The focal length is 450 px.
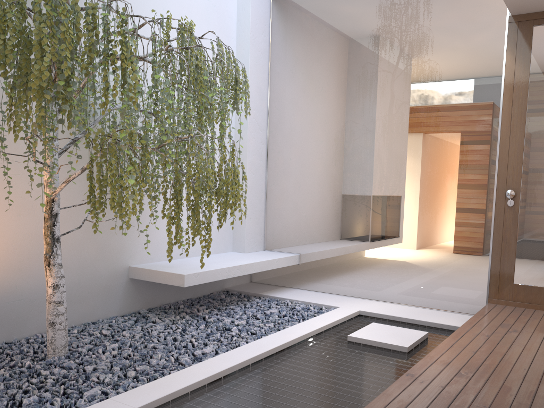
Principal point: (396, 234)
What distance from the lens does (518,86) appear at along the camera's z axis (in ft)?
12.4

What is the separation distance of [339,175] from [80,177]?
2.17 m

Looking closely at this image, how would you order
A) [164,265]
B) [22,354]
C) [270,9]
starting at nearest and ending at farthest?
[22,354] < [164,265] < [270,9]

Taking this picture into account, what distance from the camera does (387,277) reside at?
441 cm

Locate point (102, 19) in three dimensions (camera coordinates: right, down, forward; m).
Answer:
(-1.40, -1.00, 2.08)

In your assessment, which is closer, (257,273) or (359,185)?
(359,185)

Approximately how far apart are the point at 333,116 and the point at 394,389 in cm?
317

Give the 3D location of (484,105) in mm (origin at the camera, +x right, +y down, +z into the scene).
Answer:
(738, -1124, 3900)

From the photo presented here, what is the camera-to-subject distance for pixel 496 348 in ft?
9.18

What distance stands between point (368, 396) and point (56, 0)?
2.38 meters

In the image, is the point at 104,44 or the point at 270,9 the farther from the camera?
the point at 270,9

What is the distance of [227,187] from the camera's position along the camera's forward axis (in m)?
2.69

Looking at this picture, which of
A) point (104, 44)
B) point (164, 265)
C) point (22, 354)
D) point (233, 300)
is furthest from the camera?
point (233, 300)

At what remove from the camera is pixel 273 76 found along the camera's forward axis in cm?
487

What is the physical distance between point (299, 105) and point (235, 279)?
2.02 meters

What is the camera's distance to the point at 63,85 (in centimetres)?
210

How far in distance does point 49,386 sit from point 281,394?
49.7 inches

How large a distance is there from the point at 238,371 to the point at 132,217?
1.94m

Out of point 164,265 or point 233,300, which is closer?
point 164,265

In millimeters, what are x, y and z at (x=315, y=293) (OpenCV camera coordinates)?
(-861, 627, 4725)

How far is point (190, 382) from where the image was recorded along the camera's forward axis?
8.14 feet

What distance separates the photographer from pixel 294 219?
4.86m

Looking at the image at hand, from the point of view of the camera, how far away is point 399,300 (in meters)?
4.37
